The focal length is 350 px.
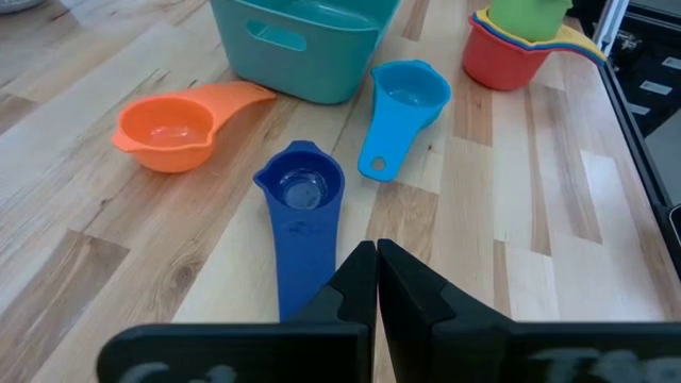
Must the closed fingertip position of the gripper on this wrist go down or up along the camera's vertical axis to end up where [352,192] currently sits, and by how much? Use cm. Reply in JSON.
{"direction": "up", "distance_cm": 2.2}

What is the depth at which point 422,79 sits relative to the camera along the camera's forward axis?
31.1cm

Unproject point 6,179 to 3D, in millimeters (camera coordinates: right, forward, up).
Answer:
(-217, 220, 10)

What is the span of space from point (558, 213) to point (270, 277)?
8.96 inches

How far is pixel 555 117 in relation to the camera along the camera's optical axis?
0.36 m

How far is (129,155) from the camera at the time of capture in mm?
246

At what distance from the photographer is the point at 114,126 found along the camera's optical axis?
260 mm

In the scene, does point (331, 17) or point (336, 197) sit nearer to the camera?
point (336, 197)

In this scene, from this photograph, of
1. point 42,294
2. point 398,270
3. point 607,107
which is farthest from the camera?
point 607,107

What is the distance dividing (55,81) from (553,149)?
44.0 centimetres

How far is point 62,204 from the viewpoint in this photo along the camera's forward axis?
21.5 centimetres

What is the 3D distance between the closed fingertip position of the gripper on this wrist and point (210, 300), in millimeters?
125

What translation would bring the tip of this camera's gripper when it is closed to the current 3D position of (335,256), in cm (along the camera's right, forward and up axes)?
(-1.5, 9.1, -1.7)

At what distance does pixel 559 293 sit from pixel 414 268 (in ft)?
0.66

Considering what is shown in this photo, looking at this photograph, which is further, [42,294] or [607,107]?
[607,107]

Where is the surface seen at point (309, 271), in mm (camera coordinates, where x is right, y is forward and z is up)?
(-19, 194, -43)

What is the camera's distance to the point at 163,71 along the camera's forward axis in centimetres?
30.7

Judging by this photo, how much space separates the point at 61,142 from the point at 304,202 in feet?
0.59

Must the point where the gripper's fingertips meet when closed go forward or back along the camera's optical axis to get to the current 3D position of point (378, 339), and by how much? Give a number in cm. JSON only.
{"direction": "forward", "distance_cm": 8.3}

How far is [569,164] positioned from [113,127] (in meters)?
0.39

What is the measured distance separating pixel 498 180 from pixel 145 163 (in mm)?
265

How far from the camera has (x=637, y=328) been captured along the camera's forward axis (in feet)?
0.11

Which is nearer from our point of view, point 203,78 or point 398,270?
point 398,270

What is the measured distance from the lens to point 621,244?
26.4 centimetres

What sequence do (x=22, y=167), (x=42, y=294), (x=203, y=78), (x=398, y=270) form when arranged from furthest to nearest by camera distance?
(x=203, y=78)
(x=22, y=167)
(x=42, y=294)
(x=398, y=270)

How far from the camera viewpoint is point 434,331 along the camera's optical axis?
0.06m

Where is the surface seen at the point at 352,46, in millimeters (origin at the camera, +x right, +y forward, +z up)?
(7, 254, 110)
